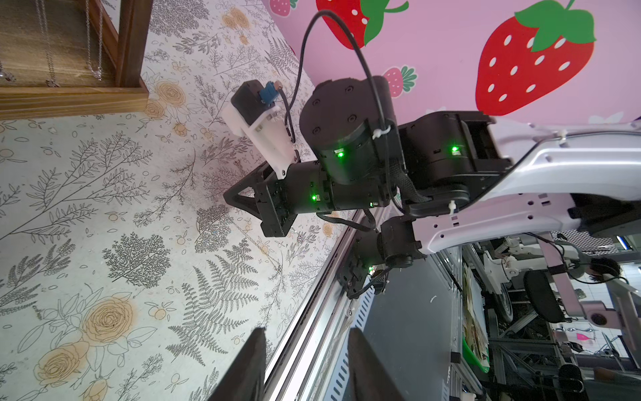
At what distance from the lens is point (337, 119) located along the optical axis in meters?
0.174

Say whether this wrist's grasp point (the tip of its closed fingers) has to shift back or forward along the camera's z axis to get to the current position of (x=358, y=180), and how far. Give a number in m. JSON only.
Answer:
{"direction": "forward", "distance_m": 0.092}

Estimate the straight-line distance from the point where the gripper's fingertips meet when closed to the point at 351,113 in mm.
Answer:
144

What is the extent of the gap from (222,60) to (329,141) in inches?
14.70

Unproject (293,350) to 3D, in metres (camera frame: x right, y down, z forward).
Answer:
(-0.029, 0.208, 0.352)

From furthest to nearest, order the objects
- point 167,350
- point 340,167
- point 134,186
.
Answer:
point 134,186
point 167,350
point 340,167

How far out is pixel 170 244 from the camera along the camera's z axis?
280 mm

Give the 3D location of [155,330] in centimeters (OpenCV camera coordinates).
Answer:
(-17.3, 12.7, 24.8)

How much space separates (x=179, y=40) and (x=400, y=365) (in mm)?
737

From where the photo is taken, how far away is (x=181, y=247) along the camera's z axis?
0.943 feet

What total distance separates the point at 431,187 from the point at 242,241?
26.6 cm

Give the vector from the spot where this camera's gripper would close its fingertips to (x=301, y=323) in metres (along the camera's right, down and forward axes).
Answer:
(-0.018, 0.130, 0.280)

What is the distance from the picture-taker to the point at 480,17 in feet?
1.425

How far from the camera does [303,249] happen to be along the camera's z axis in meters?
0.421

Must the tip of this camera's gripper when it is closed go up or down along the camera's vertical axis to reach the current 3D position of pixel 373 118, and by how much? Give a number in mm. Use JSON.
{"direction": "up", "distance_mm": 112}

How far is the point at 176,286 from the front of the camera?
27.2cm

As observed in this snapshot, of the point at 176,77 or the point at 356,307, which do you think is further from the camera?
the point at 356,307

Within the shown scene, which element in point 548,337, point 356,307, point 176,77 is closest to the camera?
point 176,77

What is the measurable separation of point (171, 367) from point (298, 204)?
0.219 m

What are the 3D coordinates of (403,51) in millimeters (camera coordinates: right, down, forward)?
(210, -338, 517)

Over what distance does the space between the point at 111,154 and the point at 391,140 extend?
0.313 metres

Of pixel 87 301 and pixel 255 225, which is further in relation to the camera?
pixel 255 225

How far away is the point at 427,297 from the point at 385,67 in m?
0.615

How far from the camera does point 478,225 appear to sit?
14.00 inches

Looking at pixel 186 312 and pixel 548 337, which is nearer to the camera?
pixel 186 312

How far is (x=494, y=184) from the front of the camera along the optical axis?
19.2cm

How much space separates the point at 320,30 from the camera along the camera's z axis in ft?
1.881
